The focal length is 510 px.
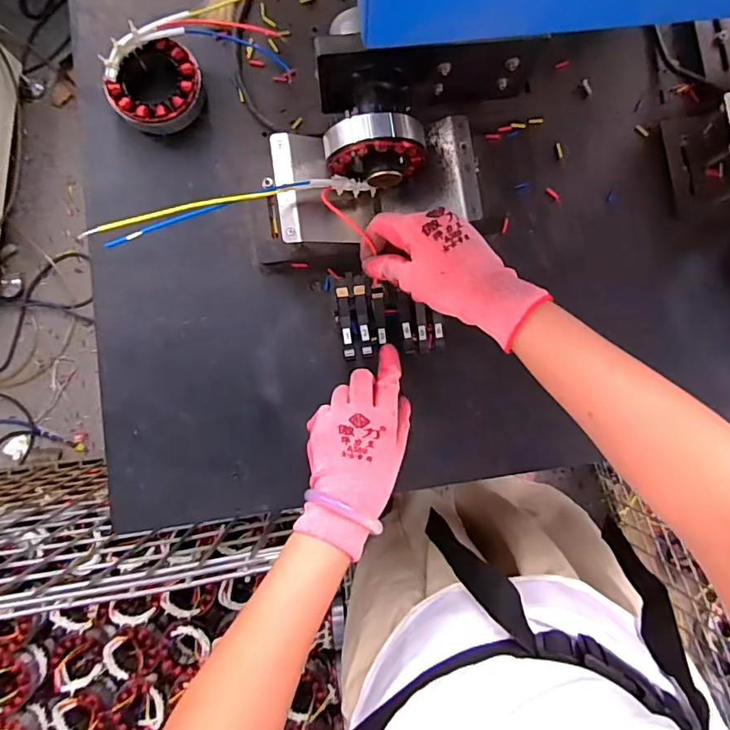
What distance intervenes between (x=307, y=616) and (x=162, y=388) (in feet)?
0.794

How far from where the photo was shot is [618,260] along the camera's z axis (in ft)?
1.675

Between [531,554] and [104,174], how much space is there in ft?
1.941

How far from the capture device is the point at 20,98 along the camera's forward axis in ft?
3.979

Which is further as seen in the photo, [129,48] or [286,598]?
[129,48]

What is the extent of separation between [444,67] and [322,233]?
0.576 ft

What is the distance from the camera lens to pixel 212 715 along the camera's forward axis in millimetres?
371

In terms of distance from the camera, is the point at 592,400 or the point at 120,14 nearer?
the point at 592,400

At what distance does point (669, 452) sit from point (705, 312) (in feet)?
0.979

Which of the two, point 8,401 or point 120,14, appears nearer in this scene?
point 120,14

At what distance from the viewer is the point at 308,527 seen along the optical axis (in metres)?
0.413

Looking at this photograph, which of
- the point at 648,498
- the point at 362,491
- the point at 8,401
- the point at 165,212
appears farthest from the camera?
the point at 8,401

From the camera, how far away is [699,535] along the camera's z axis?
30.6 centimetres

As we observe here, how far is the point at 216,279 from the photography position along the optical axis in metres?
0.501

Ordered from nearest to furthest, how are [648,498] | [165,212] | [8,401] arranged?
[648,498], [165,212], [8,401]

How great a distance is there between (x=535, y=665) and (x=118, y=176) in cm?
55.6

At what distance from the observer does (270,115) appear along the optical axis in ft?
1.663

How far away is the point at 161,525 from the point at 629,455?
1.334 ft

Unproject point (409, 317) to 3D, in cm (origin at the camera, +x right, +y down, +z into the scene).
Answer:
(4.2, -4.6, 48.0)

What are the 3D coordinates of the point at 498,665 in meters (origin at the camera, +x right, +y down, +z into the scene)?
(0.094, 0.209, 0.378)

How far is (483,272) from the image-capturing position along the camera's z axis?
353 mm

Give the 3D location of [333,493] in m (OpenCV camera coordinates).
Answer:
(-0.024, 0.100, 0.422)

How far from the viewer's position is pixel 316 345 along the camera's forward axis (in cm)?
51.7
